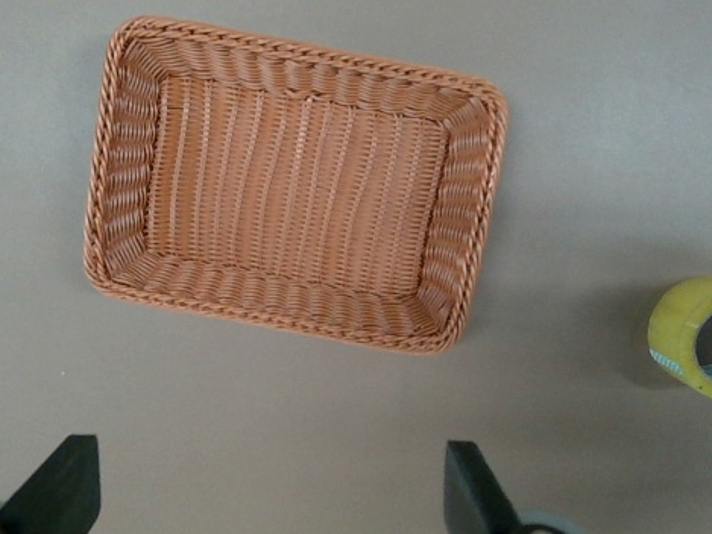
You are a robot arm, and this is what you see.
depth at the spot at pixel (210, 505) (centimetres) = 62.2
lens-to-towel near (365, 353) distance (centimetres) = towel not found
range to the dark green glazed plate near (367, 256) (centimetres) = not found
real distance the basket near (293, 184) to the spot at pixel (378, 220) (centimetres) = 8.9
